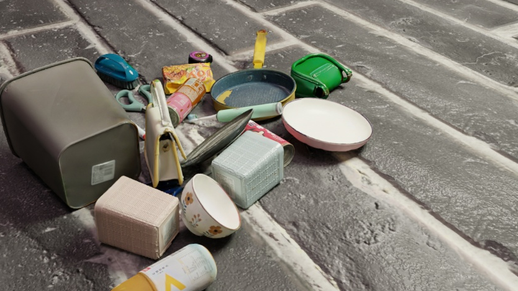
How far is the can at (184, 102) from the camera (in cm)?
128.6
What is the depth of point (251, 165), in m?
0.991
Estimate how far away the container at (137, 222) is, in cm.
92.8
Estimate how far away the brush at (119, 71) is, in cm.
141.7
